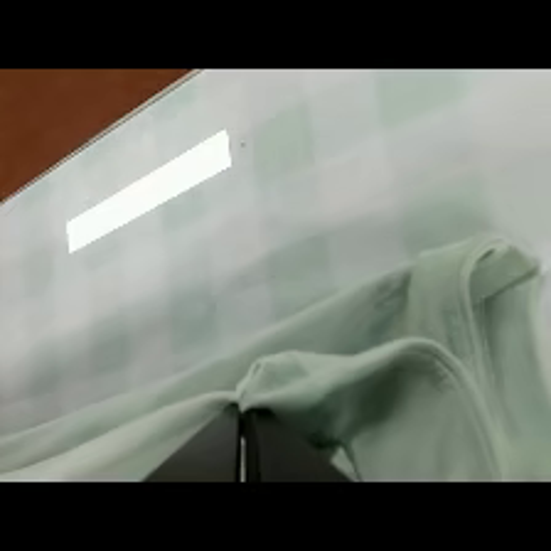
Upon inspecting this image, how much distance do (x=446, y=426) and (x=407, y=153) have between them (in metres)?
0.131

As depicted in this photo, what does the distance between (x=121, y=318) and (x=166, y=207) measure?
0.081m

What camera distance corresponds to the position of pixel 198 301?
1.131ft

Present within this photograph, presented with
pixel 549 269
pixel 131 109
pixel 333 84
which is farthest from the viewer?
pixel 131 109

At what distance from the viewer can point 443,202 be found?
261 millimetres

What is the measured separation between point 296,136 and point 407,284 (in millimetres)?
112

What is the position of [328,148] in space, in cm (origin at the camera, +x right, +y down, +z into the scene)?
(4.8, -8.4, 30.2)

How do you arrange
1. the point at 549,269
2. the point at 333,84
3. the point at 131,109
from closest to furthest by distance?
the point at 549,269, the point at 333,84, the point at 131,109

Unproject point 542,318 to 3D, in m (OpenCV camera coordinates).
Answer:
(0.121, 0.005, 0.226)

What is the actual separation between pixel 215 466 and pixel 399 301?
0.151 metres

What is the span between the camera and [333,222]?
0.294 m

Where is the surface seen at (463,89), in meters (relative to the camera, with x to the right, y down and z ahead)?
(0.104, -0.100, 0.262)

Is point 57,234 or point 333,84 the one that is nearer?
point 333,84

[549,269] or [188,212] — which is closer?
[549,269]

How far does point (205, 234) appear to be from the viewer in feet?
1.139

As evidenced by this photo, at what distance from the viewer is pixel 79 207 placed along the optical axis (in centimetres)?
42.8

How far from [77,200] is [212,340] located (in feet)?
0.580

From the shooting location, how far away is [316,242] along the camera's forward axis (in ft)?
0.982

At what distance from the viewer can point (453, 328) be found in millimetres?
238

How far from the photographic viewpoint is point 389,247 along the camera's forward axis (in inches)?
10.78

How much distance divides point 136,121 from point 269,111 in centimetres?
11.6

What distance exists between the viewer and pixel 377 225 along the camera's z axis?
0.279 meters

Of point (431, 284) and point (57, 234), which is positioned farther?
point (57, 234)
